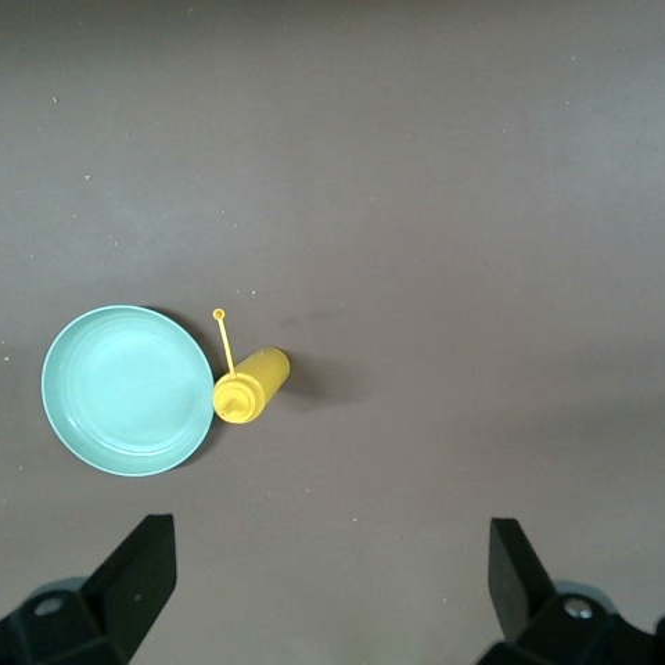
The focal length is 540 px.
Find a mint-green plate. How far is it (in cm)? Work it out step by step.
Position in the image: (128, 377)
Edges: (127, 305), (127, 475)
Span in pixels = 475 - 305 = 170 px
Actual span ≈ 19.9 cm
Depth = focal length * actual span / span in pixels = 540 * 19.9 / 170 = 63.2 cm
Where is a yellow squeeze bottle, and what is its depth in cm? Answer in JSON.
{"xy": [241, 394], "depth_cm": 47.2}
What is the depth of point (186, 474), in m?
0.642
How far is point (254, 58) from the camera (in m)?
0.573
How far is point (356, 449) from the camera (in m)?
0.632
